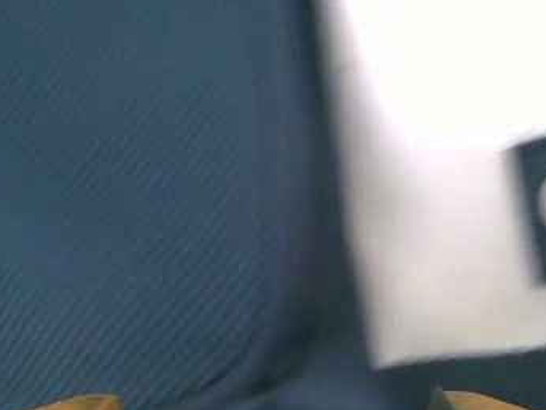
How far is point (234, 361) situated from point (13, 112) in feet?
0.248

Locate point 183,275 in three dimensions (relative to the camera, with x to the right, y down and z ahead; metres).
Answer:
(-0.018, 0.014, 0.124)

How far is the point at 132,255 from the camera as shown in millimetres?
127

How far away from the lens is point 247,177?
4.90 inches

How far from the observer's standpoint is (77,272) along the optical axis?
130 mm

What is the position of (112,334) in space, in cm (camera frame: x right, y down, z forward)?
(-3.2, 2.6, 12.6)

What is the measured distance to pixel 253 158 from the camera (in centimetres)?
12.5

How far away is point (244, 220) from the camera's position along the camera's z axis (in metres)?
0.123

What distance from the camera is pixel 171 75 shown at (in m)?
0.133

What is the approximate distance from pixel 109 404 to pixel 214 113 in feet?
0.207

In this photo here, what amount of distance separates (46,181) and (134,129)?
23 millimetres

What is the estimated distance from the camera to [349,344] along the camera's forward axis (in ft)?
0.423

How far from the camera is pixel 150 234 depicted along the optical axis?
0.416ft

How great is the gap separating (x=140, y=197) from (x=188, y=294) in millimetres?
23

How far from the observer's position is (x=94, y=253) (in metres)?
0.129

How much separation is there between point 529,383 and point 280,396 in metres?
0.049

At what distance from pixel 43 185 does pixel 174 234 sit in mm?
33

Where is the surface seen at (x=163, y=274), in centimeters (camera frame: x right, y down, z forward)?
(-2.2, 1.4, 12.5)
